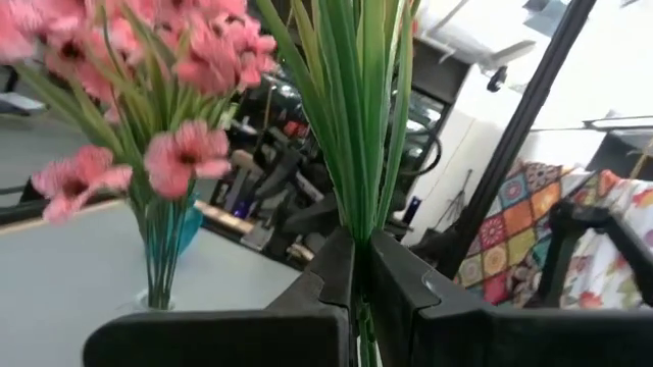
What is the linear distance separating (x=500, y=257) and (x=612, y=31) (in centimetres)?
264.5

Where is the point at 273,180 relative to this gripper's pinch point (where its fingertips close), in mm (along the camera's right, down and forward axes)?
(-76, -26, 281)

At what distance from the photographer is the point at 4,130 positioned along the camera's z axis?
121.99 inches

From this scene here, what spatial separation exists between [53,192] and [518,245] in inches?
160.14

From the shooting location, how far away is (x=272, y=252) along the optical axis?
0.79 meters

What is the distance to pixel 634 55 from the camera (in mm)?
3331

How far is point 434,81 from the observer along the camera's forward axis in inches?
190.60

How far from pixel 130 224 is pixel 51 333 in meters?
0.32

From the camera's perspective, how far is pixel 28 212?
52.7 centimetres

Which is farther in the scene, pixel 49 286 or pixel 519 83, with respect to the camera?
pixel 519 83

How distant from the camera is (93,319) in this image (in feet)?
1.30

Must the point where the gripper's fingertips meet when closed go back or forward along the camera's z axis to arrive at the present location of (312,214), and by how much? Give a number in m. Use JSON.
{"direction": "forward", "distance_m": 0.267}

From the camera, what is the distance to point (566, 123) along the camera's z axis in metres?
4.15

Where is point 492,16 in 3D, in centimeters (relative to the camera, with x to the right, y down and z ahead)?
(186.9, -195.9, 376.2)

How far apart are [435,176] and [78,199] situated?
17.158ft

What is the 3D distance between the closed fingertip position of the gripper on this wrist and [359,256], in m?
0.02

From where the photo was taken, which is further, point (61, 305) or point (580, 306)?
point (580, 306)

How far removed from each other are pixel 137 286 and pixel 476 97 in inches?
205.86

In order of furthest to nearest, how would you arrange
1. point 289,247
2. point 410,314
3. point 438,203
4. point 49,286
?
point 438,203
point 289,247
point 49,286
point 410,314

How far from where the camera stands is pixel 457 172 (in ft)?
16.80

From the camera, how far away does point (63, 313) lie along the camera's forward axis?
388mm

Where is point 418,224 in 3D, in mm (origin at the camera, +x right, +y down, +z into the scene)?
(1405, 591, 5207)

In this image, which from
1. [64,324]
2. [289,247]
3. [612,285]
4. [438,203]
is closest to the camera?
[64,324]

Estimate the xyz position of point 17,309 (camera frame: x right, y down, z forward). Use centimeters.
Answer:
(-35.0, 13.7, 36.8)

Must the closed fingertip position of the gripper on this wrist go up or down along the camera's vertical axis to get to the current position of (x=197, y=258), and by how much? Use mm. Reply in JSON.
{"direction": "down", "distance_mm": 119}

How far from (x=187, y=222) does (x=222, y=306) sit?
15.8 cm

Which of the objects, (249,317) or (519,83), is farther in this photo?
(519,83)
